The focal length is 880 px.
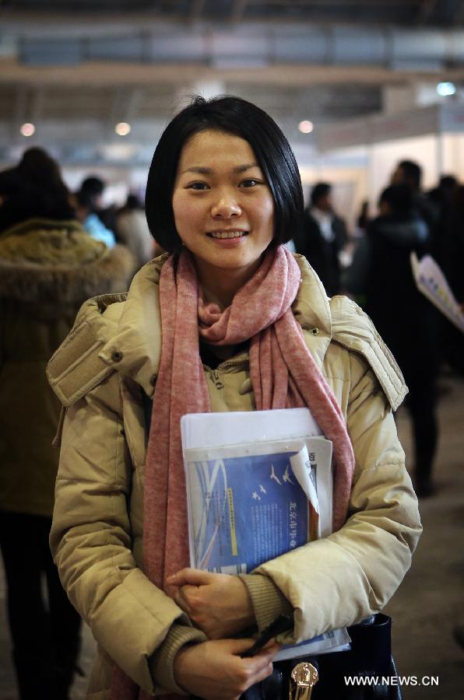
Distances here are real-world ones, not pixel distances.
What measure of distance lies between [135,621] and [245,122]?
2.72ft

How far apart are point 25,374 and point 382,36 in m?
9.18

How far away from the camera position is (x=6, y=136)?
22844mm

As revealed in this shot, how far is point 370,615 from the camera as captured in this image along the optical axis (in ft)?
4.67

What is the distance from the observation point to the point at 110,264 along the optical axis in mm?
2770

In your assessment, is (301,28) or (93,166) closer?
(301,28)

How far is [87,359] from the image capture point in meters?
1.49

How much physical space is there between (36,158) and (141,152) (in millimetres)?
20314

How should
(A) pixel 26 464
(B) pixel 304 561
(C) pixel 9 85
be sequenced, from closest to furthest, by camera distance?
(B) pixel 304 561 < (A) pixel 26 464 < (C) pixel 9 85

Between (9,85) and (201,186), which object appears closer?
(201,186)

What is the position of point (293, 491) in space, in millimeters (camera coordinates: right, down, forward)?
(97, 223, 1373)

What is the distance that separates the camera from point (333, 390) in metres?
1.49

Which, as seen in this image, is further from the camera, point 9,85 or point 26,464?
point 9,85

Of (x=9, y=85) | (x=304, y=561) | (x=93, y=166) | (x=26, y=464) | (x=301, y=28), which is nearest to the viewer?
(x=304, y=561)

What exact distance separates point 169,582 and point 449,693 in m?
1.98

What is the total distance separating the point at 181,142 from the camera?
150 cm

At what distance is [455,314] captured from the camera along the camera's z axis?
132 inches

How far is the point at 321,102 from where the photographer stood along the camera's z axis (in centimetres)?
1964

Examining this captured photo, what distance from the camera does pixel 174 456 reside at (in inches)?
55.2

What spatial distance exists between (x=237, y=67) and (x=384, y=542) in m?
9.65

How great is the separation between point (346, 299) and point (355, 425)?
248mm

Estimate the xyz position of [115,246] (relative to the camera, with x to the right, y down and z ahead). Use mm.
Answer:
(-386, -342, 2902)

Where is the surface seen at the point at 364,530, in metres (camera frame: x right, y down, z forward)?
(0.21, 0.29, 1.42)
